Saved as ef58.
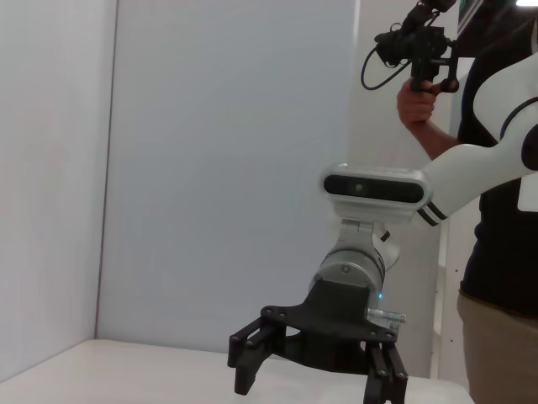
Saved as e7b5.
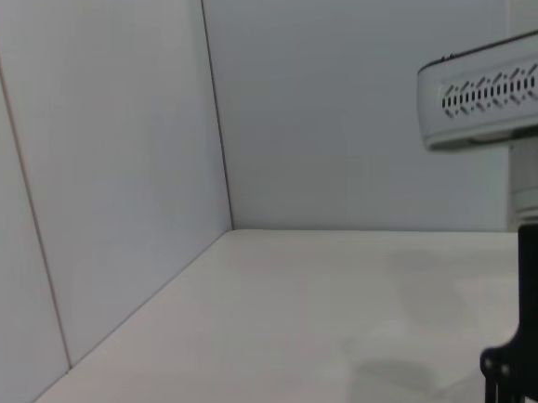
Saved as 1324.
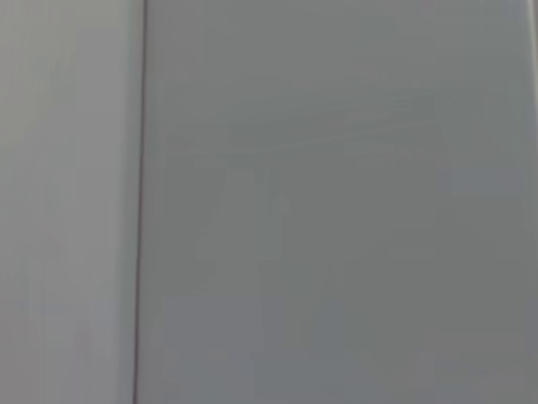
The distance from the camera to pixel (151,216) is 0.94 meters.
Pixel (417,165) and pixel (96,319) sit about 0.35 meters from each other.
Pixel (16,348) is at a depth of 0.67 meters.
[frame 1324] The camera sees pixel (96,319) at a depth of 0.82 meters.
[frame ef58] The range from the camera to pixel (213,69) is 0.88 meters.
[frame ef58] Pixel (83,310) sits 0.83 meters from the camera.
